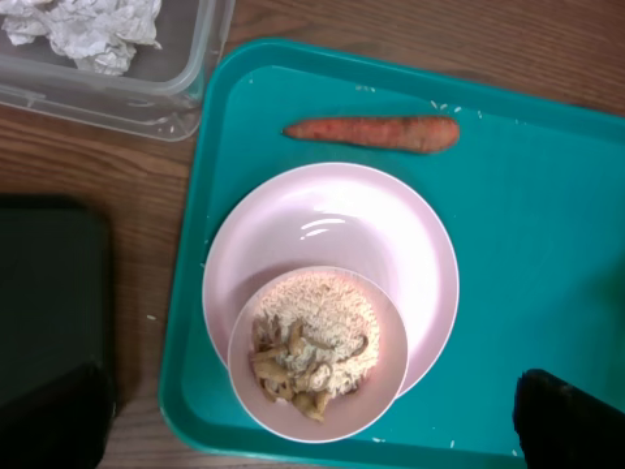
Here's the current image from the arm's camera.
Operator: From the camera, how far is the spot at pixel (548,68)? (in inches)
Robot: 13.2 inches
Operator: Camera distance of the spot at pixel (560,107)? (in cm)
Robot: 32.1 centimeters
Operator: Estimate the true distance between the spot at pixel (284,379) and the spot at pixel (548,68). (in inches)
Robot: 12.4 inches
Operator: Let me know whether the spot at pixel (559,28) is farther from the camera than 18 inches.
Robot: no
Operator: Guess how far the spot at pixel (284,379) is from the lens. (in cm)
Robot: 29.2 centimeters
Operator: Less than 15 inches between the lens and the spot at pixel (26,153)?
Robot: yes
